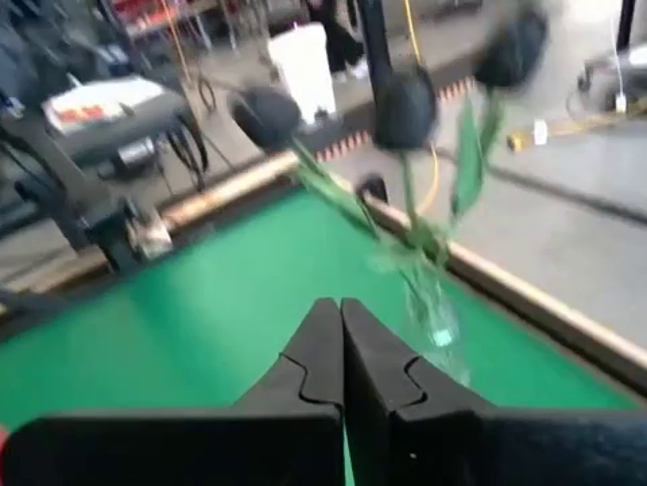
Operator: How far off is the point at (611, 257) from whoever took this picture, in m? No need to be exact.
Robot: Roughly 1.8 meters
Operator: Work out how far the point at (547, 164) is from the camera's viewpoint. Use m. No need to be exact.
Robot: Roughly 2.5 meters
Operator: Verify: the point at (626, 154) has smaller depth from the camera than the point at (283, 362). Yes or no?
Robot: No
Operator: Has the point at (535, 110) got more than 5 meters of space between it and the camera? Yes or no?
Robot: No
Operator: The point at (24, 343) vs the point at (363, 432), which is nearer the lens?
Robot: The point at (363, 432)
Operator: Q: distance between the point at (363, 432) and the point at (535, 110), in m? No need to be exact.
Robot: Roughly 3.4 meters
